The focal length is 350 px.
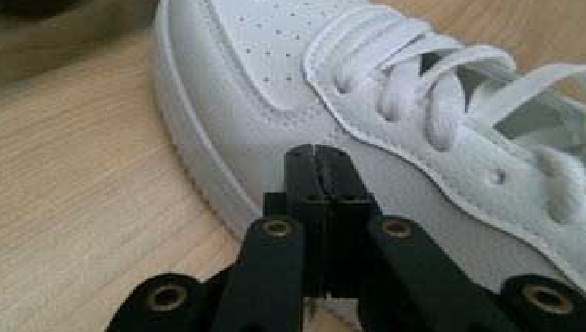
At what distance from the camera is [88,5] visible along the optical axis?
0.541 ft

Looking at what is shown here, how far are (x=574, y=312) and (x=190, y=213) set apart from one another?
0.123 metres

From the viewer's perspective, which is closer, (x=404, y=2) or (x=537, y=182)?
(x=537, y=182)

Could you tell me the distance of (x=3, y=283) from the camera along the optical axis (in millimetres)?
111

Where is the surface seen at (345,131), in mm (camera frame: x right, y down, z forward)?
(16, -10, 105)

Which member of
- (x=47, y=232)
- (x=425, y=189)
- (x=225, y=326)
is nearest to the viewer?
(x=225, y=326)

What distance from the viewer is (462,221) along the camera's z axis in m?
0.096

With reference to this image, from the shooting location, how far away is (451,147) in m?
0.096

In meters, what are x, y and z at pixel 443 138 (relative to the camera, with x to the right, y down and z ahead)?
(0.041, -0.008, 0.096)

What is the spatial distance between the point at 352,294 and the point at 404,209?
1.09 inches

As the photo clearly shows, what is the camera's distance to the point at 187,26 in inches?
4.91

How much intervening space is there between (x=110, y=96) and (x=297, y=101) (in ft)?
0.300

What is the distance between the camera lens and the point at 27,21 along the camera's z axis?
0.151 metres

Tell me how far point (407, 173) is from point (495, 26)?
25.6 cm

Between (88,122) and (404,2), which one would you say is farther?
(404,2)

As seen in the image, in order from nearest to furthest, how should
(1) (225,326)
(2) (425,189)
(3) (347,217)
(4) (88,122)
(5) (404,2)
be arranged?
(1) (225,326) → (3) (347,217) → (2) (425,189) → (4) (88,122) → (5) (404,2)

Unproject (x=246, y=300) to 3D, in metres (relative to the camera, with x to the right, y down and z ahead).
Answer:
(-0.007, 0.021, 0.054)

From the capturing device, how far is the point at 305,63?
0.113 m

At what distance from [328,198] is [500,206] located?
46 mm

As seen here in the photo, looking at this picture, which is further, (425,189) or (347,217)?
(425,189)

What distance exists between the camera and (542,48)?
11.77 inches

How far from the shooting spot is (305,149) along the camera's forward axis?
99 millimetres

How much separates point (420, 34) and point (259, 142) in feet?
0.202
